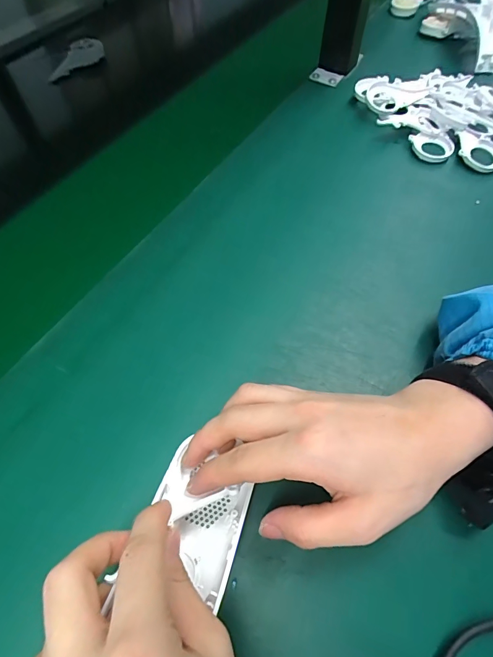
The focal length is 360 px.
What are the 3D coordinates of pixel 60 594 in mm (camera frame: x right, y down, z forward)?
(-73, 105, 145)

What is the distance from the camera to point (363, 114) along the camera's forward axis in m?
0.441

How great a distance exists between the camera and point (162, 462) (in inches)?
10.15

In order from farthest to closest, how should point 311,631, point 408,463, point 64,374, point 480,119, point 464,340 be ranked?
point 480,119
point 64,374
point 464,340
point 311,631
point 408,463

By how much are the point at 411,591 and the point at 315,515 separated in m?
0.094

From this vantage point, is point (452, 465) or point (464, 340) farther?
point (464, 340)

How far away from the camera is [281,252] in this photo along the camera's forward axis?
347 millimetres

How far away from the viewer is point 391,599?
8.31 inches

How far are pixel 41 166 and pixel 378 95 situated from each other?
117.6 cm

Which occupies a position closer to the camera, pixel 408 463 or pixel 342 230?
pixel 408 463

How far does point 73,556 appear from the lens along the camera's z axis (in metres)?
0.158

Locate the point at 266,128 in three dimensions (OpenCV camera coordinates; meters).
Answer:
(0.022, -0.214, 0.388)

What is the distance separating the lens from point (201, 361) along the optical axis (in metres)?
0.286

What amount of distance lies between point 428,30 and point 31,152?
1154 millimetres

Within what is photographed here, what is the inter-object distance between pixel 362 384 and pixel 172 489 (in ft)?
0.505

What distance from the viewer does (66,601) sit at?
0.470 ft

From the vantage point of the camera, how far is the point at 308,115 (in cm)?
42.1

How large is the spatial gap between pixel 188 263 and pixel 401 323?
0.195m

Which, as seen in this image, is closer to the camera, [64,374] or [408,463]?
[408,463]

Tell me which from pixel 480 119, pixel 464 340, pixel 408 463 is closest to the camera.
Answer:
pixel 408 463

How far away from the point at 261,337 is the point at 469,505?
0.588 feet

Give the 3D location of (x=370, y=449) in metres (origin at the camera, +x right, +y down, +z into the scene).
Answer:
(0.062, 0.061, 0.179)

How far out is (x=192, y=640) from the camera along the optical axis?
0.486ft
